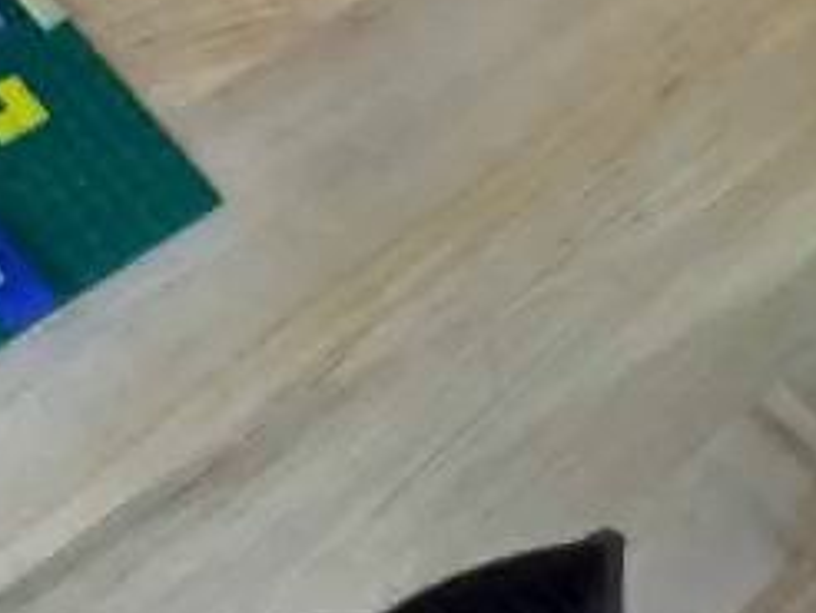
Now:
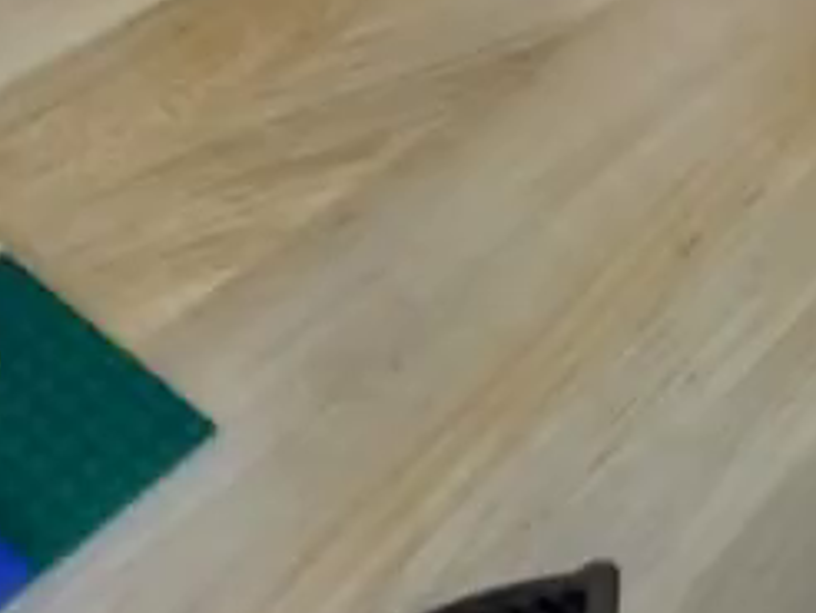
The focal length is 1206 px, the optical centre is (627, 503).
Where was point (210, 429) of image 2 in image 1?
[217, 200]
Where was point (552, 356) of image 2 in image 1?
[519, 176]
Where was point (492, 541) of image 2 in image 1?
[433, 332]
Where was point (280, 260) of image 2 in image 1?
[298, 52]
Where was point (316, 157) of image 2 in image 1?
out of view
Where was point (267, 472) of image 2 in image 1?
[258, 243]
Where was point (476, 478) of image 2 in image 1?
[430, 276]
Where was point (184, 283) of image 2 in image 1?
[213, 63]
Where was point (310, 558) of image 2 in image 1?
[281, 322]
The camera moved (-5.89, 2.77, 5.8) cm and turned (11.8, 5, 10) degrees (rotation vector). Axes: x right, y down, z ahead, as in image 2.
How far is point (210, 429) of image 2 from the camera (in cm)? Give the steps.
Same point in image 1: (217, 200)
Lens distortion: small
Corrected for the turn = (217, 200) rotated by (-11.8, -5, -10) degrees = (82, 532)
Disparity in x = 82 - 210 = -128 px
Pixels from centre = 82 - 627 = -545 px
Depth = (focal length * move right - pixels from centre * move ahead) / disparity = (1206 * (-5.89) - (-545) * 5.8) / (-128) = (-7103.34 - (-3161)) / (-128) = -3942.34 / (-128) = 30.8 cm
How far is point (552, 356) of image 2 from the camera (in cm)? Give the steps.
Same point in image 1: (519, 176)
Lens distortion: small
Corrected for the turn = (519, 176) rotated by (-11.8, -5, -10) degrees = (384, 460)
Disparity in x = 384 - 552 = -168 px
Pixels from centre = 384 - 627 = -243 px
Depth = (focal length * move right - pixels from centre * move ahead) / disparity = (1206 * (-5.89) - (-243) * 5.8) / (-168) = (-7103.34 - (-1409.4)) / (-168) = -5693.94 / (-168) = 33.9 cm
